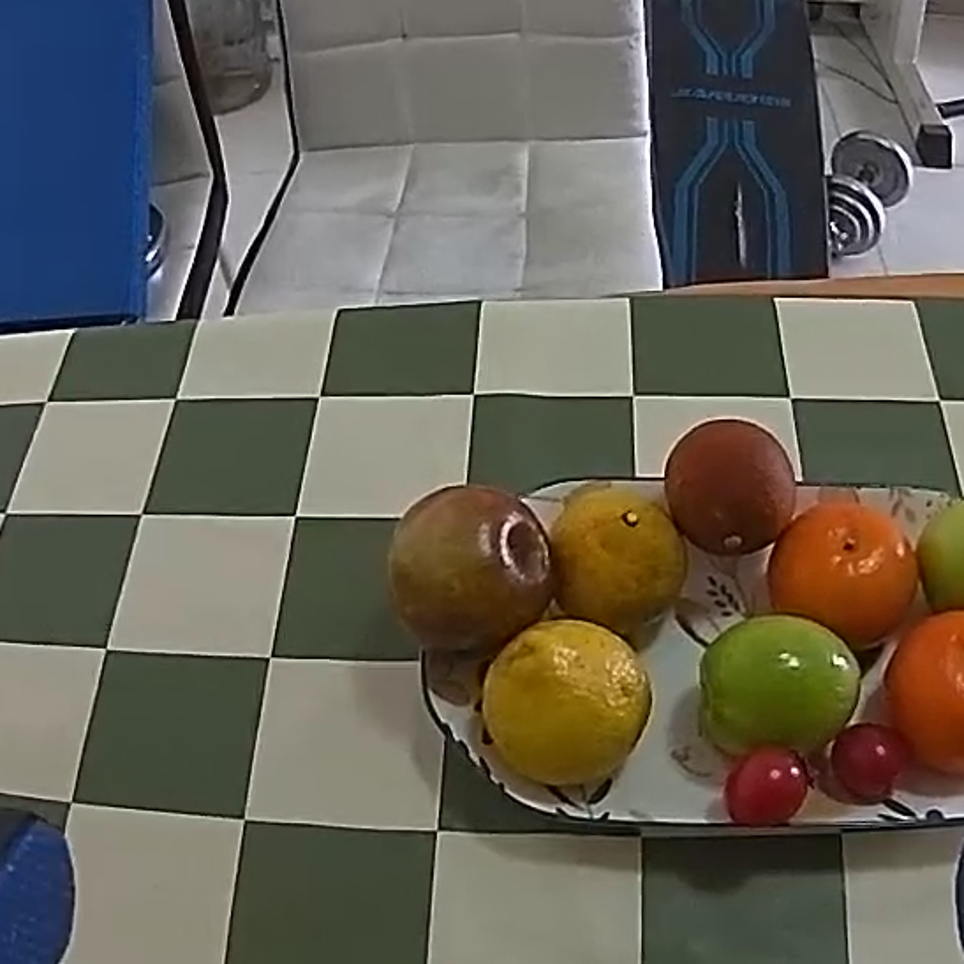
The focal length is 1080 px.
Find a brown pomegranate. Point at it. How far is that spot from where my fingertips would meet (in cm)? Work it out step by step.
Where the fingertips would meet: pixel (506, 782), depth ≈ 13.1 cm
Brown pomegranate: pixel (469, 568), depth ≈ 39.0 cm
Ahead = object depth - fingertip depth = 39.0 - 13.1 = 25.9 cm
Right of the fingertips ≈ -1.4 cm
Down from the fingertips ≈ -1.0 cm
Total distance = sqrt(ahead^2 + right^2 + down^2) = sqrt(25.9^2 + (-1.4)^2 + (-1.0)^2) = 26.0 cm
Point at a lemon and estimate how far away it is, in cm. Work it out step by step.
Pixel: (566, 700)
Edge pixels: (536, 787), (590, 624)
Apparent size = sqrt((590 - 536)^2 + (787 - 624)^2) = 172 px
Physical size ≈ 6.2 cm
Distance = focal length * physical size / apparent size = 1080 * 6.2 / 172 = 38.9 cm
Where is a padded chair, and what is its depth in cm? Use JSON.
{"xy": [457, 44], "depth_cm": 107.8}
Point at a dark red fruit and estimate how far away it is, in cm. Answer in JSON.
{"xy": [730, 485], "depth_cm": 41.5}
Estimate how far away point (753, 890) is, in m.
0.39
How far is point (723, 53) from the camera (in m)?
1.66
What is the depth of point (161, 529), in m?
0.50
